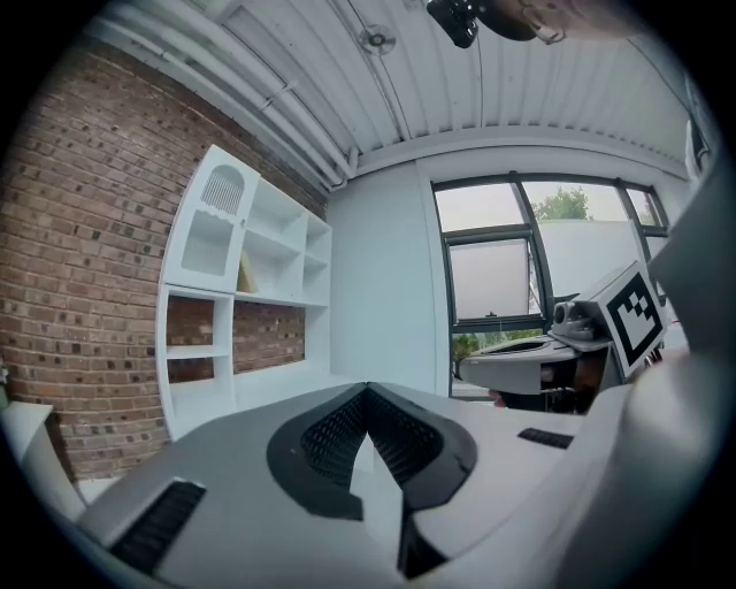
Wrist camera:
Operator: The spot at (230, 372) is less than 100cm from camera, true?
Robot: Yes
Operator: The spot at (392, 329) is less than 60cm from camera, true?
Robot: No
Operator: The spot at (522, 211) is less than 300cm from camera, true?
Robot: Yes
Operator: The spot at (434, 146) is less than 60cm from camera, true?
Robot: No
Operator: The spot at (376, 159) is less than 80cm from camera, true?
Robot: No
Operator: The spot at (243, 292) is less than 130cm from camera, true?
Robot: Yes
